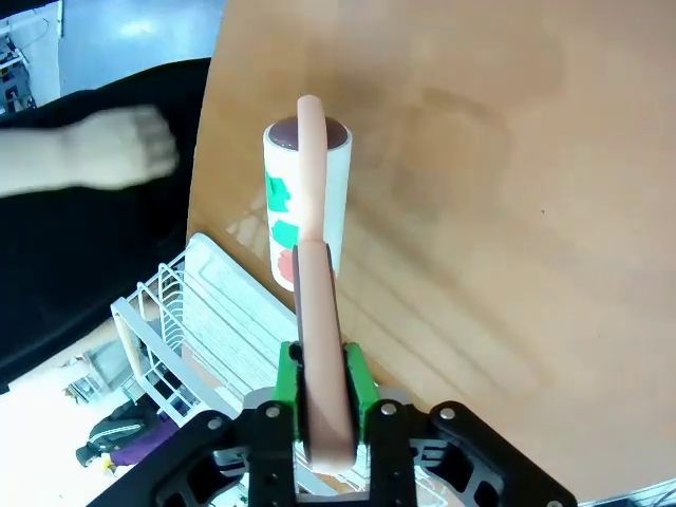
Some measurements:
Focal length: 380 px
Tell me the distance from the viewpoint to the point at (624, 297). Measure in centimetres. 19.6 centimetres
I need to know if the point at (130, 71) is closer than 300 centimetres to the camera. Yes
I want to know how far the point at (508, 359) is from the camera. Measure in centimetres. 28.3 centimetres
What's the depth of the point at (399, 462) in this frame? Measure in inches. 3.3 inches
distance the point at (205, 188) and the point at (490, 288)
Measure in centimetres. 30.3 centimetres
